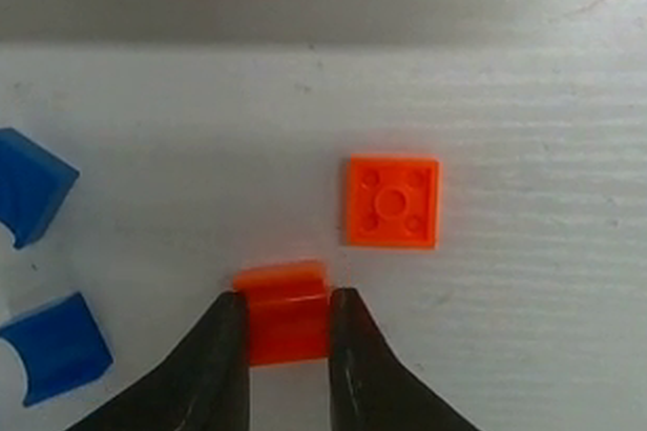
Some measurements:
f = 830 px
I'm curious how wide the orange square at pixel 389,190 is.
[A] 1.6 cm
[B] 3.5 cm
[A] 1.6 cm
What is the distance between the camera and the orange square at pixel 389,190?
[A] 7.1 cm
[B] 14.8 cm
[B] 14.8 cm
